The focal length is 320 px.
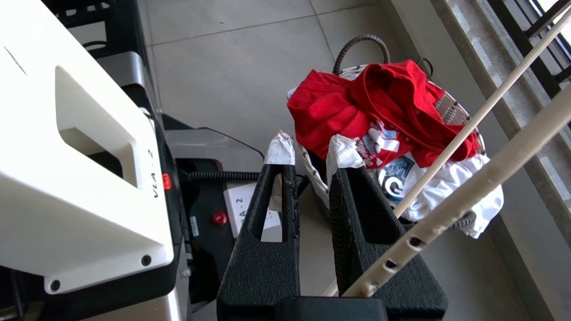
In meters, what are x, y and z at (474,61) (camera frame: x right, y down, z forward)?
(0.475, -0.250, 0.803)

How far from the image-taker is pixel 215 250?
655 millimetres

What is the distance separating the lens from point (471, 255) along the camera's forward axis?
2.922 ft

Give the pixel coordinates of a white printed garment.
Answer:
(449, 187)

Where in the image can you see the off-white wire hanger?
(484, 180)

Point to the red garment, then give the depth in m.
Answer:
[342, 111], 0.609 m

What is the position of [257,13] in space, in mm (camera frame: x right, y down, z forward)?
(-108, -551, 1191)

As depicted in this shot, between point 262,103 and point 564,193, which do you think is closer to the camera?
point 564,193

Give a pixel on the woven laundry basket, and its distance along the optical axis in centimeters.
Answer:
(452, 110), 67.5 centimeters

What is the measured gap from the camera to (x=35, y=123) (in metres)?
0.194

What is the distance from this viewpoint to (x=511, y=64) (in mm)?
785

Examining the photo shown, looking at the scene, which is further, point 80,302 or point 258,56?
point 258,56

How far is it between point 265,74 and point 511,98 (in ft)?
2.328

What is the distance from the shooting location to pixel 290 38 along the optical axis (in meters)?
1.151

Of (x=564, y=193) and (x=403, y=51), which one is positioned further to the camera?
(x=403, y=51)

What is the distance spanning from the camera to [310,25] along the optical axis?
1.174 m

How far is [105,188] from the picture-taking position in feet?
0.860

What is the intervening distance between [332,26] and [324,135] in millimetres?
729

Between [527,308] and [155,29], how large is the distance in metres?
1.435

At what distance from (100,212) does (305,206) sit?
71.5cm

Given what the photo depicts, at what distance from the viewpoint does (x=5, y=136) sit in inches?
6.63
